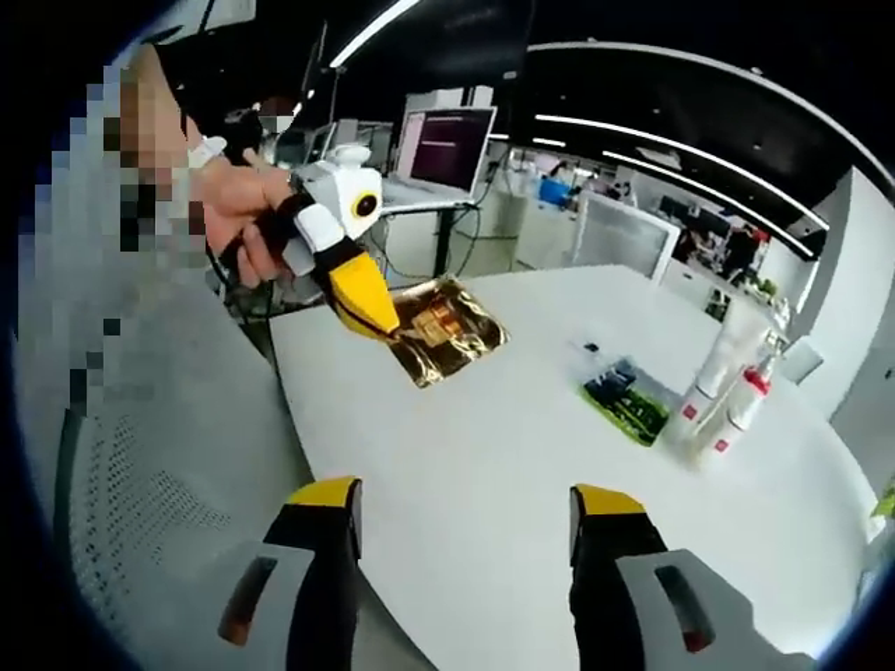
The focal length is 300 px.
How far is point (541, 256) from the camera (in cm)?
272.9
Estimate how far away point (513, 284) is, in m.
0.584
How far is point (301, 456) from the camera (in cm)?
22.6
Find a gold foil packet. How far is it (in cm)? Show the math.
Position in the image: (445, 332)
Endpoints: (394, 353), (477, 303)
Size in the image = √((477 - 394)² + (353 - 303)²) = 97 px
Physical size ≈ 5.8 cm
Distance = focal length · physical size / size in the image = 300 · 5.8 / 97 = 17.9 cm
